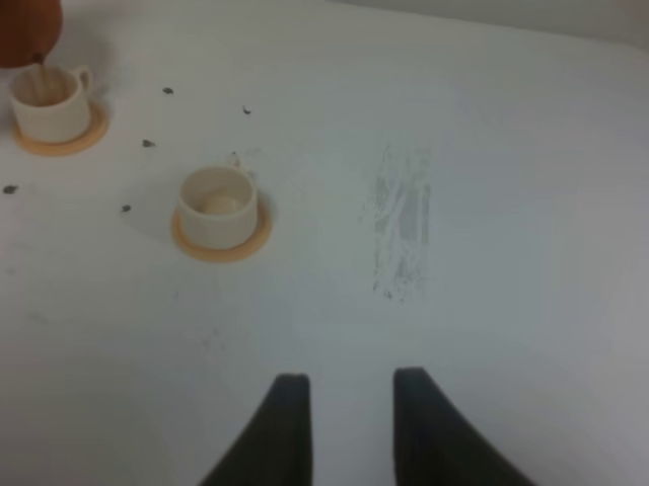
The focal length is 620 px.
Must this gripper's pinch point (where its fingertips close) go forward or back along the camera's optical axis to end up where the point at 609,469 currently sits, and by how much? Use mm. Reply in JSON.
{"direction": "back", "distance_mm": 26}

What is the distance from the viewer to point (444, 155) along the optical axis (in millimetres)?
547

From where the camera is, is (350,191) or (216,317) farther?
(350,191)

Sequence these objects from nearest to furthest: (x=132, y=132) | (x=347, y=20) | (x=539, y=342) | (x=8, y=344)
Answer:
(x=8, y=344)
(x=539, y=342)
(x=132, y=132)
(x=347, y=20)

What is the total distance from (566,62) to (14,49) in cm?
52.5

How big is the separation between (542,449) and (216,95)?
1.317ft

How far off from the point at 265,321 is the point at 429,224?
0.16 meters

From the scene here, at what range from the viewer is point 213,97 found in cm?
57.1

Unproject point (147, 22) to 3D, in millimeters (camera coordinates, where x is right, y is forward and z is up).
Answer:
(-184, 640, 227)

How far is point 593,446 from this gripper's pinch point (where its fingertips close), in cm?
4.5

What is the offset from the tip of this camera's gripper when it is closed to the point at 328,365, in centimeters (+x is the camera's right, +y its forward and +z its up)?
(-0.2, 28.3, -4.9)

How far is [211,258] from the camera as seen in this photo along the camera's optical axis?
17.64 inches

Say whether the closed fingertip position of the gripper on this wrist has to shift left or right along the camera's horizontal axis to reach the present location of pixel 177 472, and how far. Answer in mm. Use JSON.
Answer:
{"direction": "left", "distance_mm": 86}

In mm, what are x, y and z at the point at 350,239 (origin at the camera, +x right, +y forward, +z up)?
(18, 474, 3)

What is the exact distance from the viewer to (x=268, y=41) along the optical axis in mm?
638

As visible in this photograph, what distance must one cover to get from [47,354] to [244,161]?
0.714 feet

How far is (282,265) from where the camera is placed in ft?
1.49

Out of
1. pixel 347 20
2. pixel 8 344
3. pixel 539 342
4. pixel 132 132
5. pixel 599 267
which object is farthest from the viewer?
pixel 347 20

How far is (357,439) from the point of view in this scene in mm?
372

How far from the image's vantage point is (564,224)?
1.656 ft

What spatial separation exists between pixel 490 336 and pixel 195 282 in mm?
209

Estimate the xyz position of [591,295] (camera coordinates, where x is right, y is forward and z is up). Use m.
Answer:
(0.195, 0.459, -0.038)

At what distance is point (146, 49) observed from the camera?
0.61 metres

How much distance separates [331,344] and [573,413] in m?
0.31

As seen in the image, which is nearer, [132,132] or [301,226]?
[301,226]

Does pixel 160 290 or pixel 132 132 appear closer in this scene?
pixel 160 290

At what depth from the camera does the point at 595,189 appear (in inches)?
21.04
